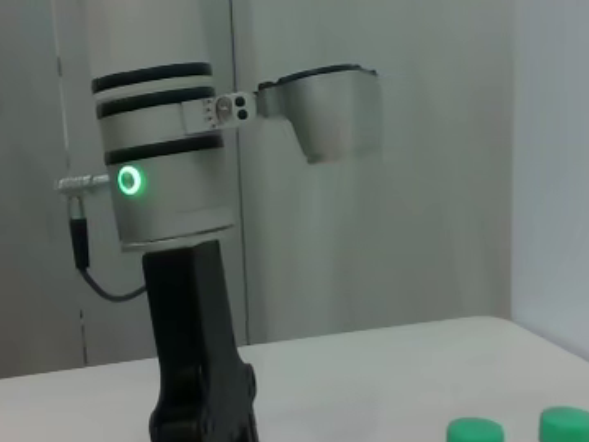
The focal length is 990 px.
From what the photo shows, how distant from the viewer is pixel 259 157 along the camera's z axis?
6.976ft

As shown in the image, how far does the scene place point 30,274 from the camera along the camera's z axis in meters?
2.232

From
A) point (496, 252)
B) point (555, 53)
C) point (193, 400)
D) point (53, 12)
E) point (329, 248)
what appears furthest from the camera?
point (53, 12)

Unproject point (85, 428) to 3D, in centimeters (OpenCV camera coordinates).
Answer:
(-15.0, 14.8, 71.8)

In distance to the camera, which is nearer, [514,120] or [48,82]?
[514,120]

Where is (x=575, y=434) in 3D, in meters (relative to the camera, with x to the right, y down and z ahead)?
(0.108, 0.082, 0.386)

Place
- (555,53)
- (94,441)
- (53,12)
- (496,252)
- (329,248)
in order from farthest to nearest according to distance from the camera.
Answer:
(53,12), (329,248), (496,252), (555,53), (94,441)

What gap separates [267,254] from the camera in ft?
7.009

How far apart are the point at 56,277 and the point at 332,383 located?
1.562 m

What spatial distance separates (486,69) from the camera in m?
1.248

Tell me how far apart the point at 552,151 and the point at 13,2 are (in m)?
1.602

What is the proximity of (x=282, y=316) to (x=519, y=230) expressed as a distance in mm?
1206

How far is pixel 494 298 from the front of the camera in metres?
1.284

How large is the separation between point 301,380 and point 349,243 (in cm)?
90.5

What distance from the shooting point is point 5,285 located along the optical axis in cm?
221.9

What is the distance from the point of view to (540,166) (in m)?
0.869

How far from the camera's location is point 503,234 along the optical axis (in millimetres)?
1253

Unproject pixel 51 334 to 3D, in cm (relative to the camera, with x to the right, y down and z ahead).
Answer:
(-55.0, 25.7, 225.7)

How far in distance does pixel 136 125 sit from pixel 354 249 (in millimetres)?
1285

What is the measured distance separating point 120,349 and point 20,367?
22.3 cm

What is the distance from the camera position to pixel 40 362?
2.256 meters

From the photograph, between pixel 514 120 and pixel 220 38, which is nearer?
pixel 514 120

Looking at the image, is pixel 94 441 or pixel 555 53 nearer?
pixel 94 441
